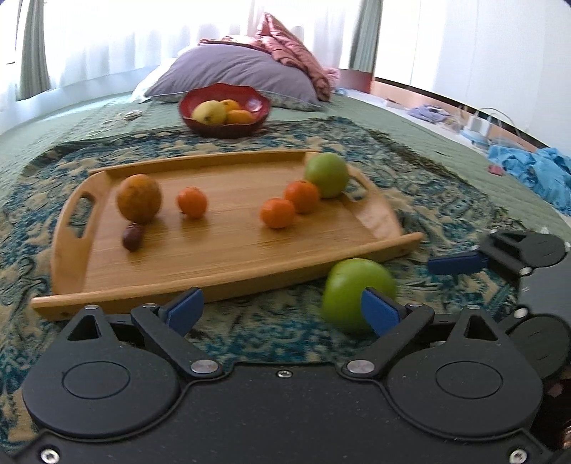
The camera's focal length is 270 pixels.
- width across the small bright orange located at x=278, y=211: 3.5 cm
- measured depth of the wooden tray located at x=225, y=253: 24.2 cm
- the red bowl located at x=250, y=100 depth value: 61.8 cm
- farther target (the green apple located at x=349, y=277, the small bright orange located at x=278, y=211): The small bright orange
